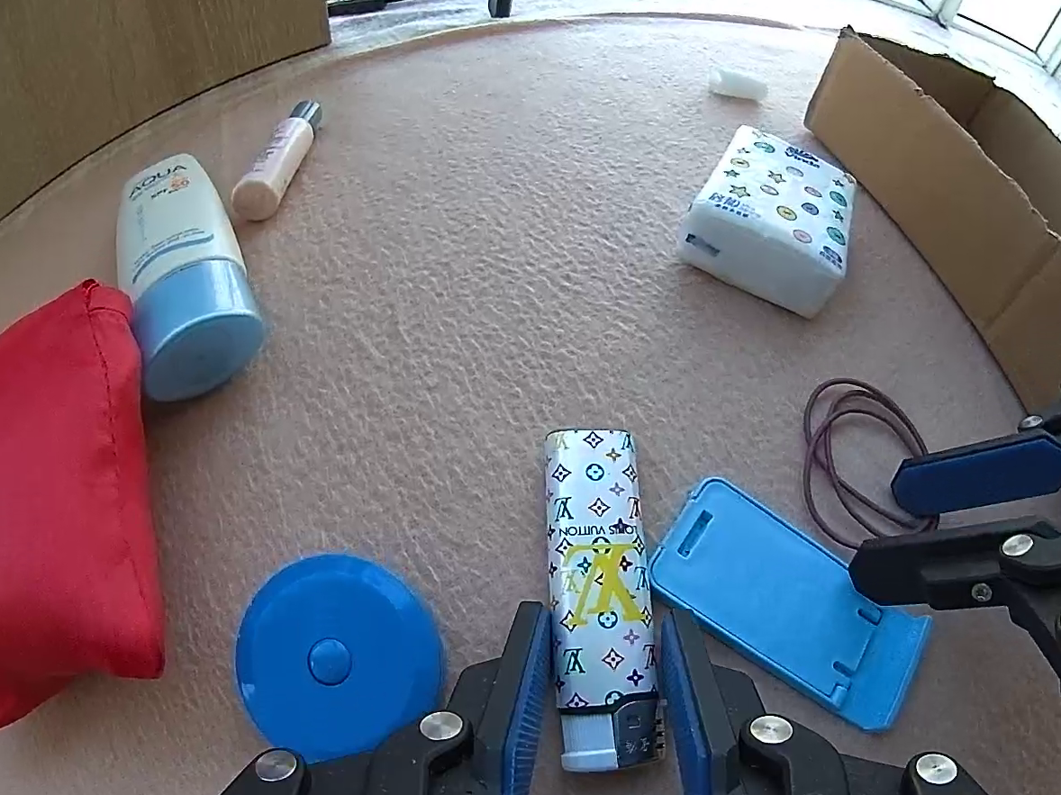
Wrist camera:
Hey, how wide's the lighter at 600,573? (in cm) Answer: 2.2 centimeters
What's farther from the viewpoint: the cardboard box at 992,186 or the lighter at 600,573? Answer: the cardboard box
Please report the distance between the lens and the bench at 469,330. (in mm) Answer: 159 millimeters
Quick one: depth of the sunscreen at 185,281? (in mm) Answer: 122 millimeters
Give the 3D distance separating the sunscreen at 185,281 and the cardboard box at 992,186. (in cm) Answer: 28.5 centimeters
